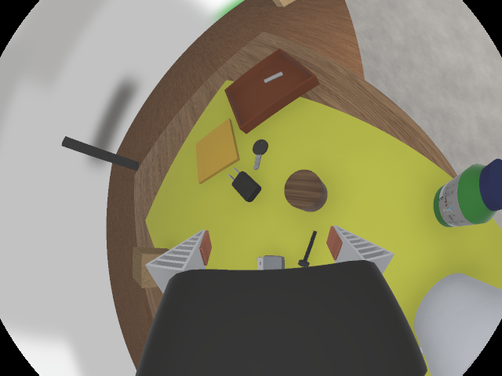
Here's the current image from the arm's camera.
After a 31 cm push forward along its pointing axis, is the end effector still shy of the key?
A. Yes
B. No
B
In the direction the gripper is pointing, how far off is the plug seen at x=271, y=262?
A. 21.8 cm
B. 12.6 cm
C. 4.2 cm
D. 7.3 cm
C
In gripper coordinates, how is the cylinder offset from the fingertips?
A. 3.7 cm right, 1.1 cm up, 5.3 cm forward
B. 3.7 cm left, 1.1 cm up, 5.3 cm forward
A
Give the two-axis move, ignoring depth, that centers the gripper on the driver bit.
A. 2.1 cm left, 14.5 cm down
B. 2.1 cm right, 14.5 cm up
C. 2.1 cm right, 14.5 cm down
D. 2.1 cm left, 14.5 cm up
B
